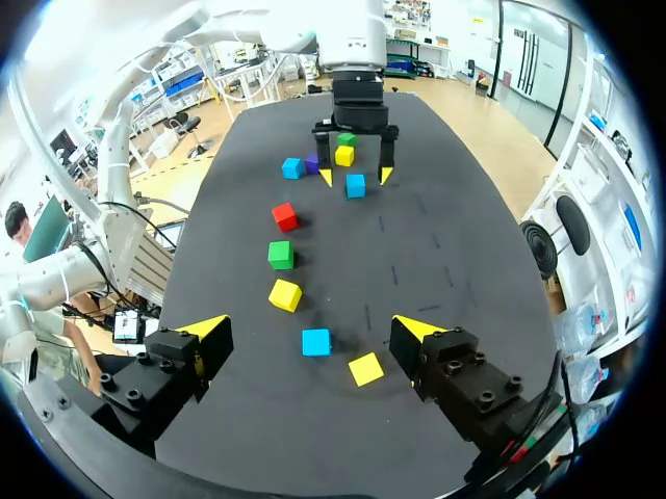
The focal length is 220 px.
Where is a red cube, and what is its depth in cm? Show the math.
Pixel: (283, 213)
Endpoints: (280, 205), (290, 230)
Size in pixels = √((290 − 280)² + (230 − 205)²) = 27 px
Actual size ≈ 4.4 cm
Distance from the camera = focal length × actual size ÷ size in pixels = 220 × 4.4 ÷ 27 = 35.9 cm
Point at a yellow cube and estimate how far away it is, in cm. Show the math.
Pixel: (285, 295)
Endpoints: (280, 308), (290, 283)
Size in pixels = √((290 − 280)² + (308 − 283)²) = 27 px
Actual size ≈ 3.4 cm
Distance from the camera = focal length × actual size ÷ size in pixels = 220 × 3.4 ÷ 27 = 27.7 cm
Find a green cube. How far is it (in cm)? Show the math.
Pixel: (281, 252)
Endpoints: (280, 241), (280, 269)
Size in pixels = 269 − 241 = 28 px
Actual size ≈ 4.0 cm
Distance from the camera = focal length × actual size ÷ size in pixels = 220 × 4.0 ÷ 28 = 31.4 cm
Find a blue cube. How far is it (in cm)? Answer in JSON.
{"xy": [315, 338], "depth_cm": 23.2}
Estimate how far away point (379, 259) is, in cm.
31.1
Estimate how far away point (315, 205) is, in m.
0.381
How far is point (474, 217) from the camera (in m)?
0.328
